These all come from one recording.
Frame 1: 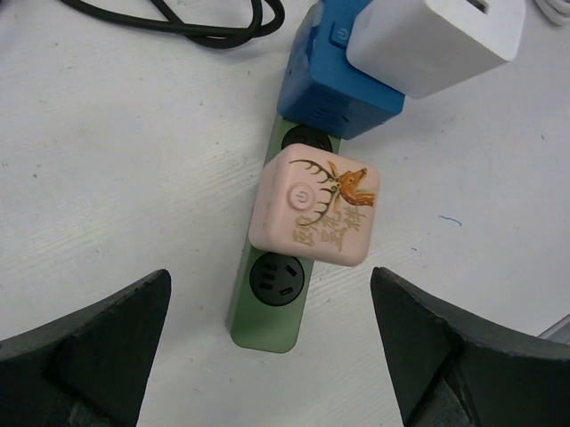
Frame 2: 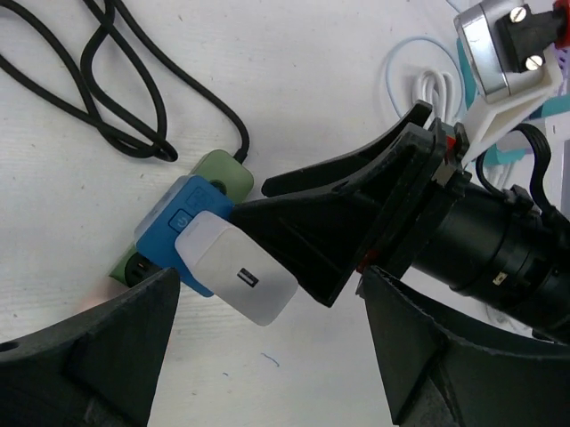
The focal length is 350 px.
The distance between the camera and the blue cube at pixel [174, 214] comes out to 8.3 inches.
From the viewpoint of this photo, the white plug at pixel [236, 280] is 6.4 inches away.
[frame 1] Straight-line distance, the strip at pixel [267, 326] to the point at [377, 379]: 4.3 inches.
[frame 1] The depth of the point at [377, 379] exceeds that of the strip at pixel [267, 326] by 1.6 inches.
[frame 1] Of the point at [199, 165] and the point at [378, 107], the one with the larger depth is the point at [199, 165].
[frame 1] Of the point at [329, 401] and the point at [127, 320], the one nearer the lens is the point at [127, 320].
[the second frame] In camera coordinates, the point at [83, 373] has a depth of 3.1 inches.
